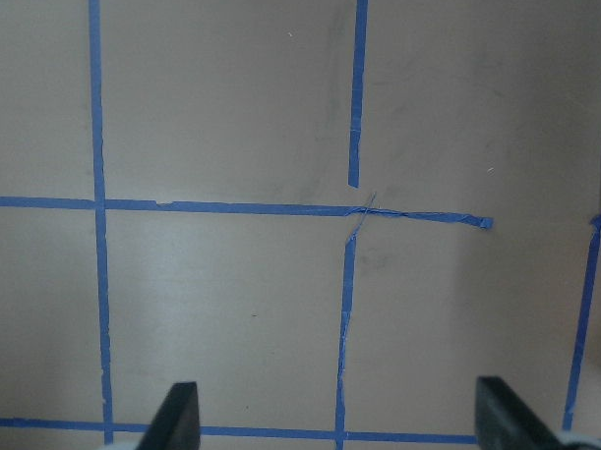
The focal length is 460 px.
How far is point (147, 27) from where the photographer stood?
16.38 inches

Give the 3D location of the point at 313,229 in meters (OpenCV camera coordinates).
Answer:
(0.012, 0.004, 0.445)

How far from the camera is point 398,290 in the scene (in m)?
0.454

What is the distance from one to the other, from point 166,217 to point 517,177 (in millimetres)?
339

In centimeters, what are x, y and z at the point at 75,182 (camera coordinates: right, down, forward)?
(-21.7, -4.1, 43.9)

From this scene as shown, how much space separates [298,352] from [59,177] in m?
0.291

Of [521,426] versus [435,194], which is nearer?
[521,426]

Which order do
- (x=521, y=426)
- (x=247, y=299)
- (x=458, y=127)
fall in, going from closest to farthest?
(x=521, y=426), (x=458, y=127), (x=247, y=299)

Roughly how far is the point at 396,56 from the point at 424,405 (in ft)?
1.144

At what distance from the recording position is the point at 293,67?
420 millimetres

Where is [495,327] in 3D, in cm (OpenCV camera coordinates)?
(19.6, 10.3, 45.9)

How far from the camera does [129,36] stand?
0.418m

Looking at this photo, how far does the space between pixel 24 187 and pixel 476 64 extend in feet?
1.456

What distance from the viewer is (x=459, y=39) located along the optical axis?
0.415 m

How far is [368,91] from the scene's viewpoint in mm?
423

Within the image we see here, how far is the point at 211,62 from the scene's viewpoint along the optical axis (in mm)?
421

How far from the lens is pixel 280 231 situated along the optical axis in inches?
17.53

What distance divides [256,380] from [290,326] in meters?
0.069

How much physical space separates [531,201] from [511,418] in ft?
1.202

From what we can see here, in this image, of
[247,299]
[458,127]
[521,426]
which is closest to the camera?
[521,426]

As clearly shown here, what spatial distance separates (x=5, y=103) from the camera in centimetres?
42.8

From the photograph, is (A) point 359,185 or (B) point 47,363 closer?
(A) point 359,185
